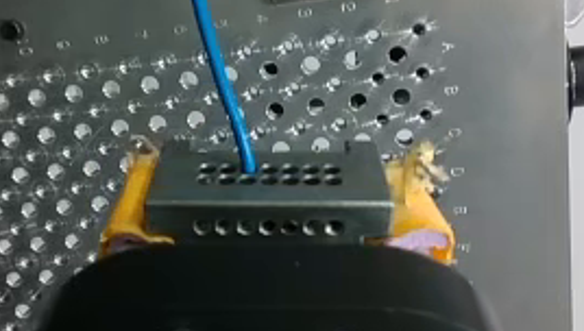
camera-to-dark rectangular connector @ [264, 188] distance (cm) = 12
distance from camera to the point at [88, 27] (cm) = 31
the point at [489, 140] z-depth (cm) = 31
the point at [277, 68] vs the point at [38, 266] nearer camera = point at [277, 68]
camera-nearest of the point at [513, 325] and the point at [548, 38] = point at [548, 38]
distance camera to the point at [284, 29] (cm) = 30
